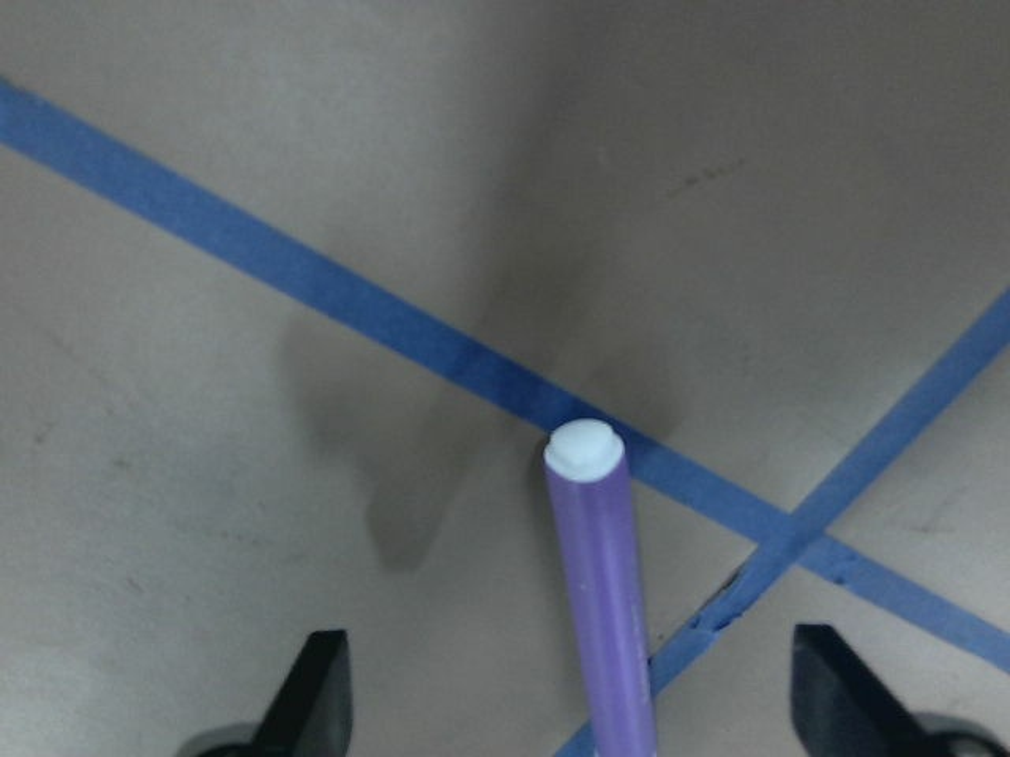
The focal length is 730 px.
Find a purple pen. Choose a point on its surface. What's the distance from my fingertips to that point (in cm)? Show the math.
Where the fingertips would meet: pixel (566, 643), depth ≈ 16.0 cm
Purple pen: pixel (584, 456), depth ≈ 13.9 cm
Ahead = object depth - fingertip depth = 13.9 - 16.0 = -2.1 cm
Right of the fingertips ≈ 0.2 cm
Down from the fingertips ≈ -4.3 cm
Straight-line distance = sqrt(ahead^2 + right^2 + down^2) = sqrt((-2.1)^2 + 0.2^2 + (-4.3)^2) = 4.8 cm
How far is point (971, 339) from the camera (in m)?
0.145
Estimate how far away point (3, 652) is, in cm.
16.7
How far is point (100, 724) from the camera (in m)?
0.180
